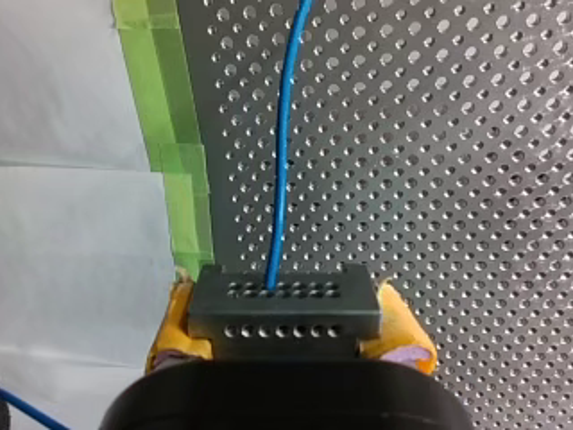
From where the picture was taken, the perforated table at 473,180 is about 44.1 cm away.
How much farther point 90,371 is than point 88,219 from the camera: 9.9 cm.
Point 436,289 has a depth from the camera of 49.1 cm.
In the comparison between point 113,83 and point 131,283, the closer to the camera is point 113,83.
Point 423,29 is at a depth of 39.5 cm.
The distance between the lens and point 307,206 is 46.9 cm.
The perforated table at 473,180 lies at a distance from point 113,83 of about 30.3 cm.
